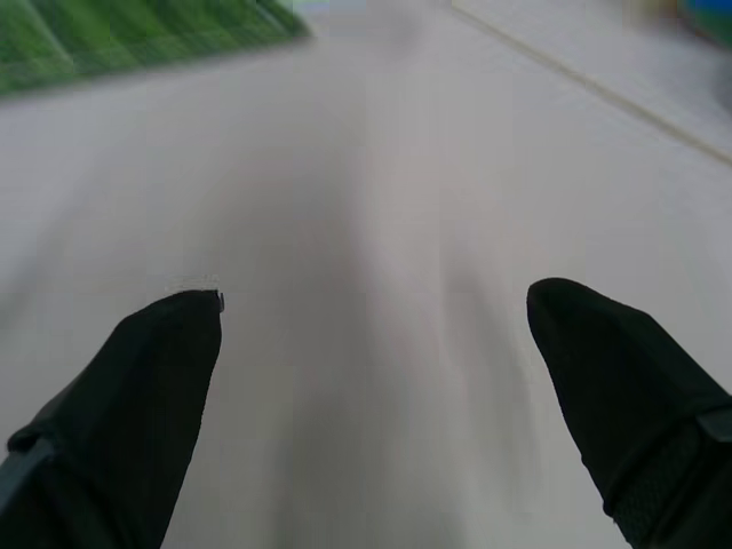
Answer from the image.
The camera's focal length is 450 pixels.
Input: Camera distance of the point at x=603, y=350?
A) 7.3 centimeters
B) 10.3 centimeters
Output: A
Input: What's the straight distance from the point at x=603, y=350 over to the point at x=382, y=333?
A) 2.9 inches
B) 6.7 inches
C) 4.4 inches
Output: A
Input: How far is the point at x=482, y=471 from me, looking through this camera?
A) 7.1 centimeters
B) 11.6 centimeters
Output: B
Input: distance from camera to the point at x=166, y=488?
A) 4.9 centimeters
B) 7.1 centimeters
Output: B
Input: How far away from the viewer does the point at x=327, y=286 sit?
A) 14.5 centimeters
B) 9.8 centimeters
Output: A
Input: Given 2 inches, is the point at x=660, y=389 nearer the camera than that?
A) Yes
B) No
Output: B
